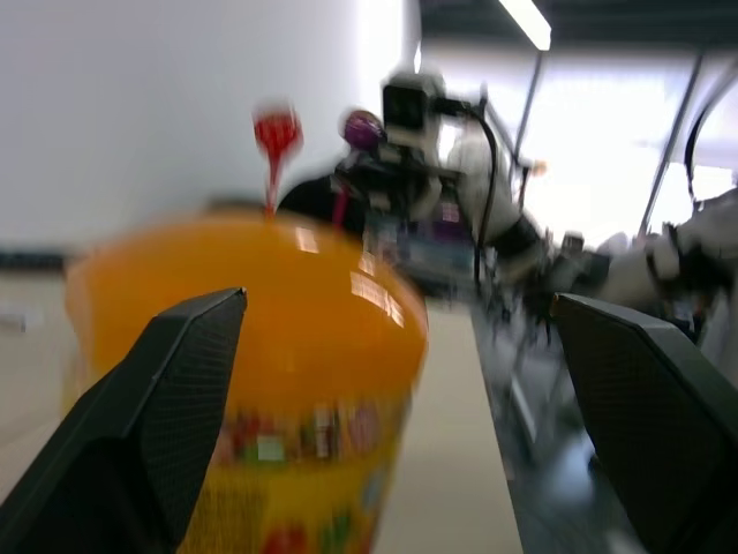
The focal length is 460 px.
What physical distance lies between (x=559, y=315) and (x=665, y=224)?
1.269 ft

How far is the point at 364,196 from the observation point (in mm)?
407

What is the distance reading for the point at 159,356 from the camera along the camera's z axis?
0.07 metres

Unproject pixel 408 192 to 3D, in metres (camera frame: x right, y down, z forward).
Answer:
(0.036, -0.077, 0.398)

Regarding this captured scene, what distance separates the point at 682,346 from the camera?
0.07m

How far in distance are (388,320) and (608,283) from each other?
0.34m

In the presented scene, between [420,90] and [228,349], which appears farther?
[420,90]

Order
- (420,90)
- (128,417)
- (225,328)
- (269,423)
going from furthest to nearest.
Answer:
1. (420,90)
2. (269,423)
3. (225,328)
4. (128,417)

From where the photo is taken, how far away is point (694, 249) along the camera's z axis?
372mm

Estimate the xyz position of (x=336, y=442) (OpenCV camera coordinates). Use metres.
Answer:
(-0.009, 0.049, 0.137)

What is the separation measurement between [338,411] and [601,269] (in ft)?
1.24

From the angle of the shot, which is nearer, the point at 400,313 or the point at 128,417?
the point at 128,417

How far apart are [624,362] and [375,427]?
0.09m

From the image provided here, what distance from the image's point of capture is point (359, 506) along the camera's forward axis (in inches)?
5.99

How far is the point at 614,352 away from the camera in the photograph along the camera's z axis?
0.254ft

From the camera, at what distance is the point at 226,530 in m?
0.13

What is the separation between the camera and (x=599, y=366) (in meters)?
0.08

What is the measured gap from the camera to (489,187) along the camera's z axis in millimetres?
387

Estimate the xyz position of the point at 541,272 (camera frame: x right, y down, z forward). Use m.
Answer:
(0.163, -0.007, 0.425)

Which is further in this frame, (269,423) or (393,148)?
(393,148)

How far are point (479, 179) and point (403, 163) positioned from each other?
0.221 ft

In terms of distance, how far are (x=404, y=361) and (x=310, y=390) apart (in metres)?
0.04

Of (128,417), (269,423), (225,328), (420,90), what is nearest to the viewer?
(128,417)
